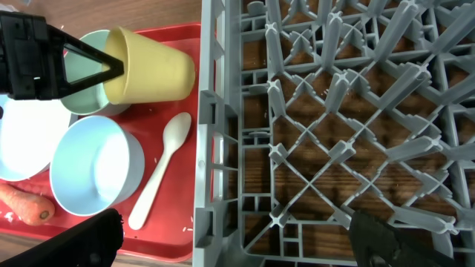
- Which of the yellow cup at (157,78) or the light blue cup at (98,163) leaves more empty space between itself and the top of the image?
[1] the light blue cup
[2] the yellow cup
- [1] the light blue cup
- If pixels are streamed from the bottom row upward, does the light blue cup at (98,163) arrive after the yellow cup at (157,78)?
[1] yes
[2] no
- [2] no
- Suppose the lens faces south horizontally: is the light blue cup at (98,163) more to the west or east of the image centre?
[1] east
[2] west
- [1] east
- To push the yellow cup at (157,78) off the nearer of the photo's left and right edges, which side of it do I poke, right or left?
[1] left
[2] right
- [2] right
